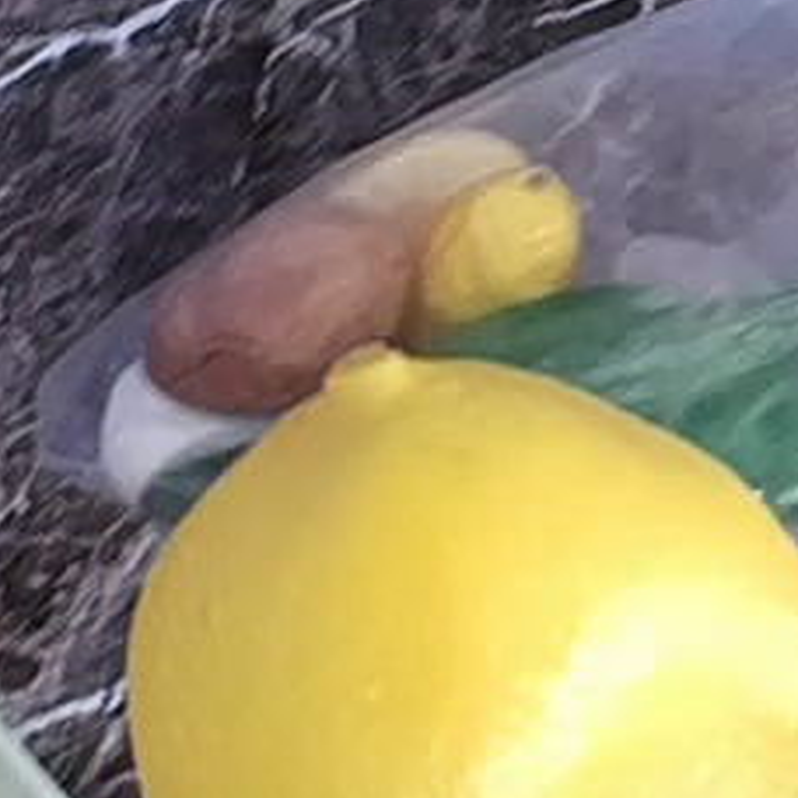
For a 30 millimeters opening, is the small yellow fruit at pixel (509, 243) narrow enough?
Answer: No
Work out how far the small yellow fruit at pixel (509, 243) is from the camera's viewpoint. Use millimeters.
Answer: 381 millimeters
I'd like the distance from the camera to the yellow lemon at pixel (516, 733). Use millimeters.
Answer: 69 millimeters
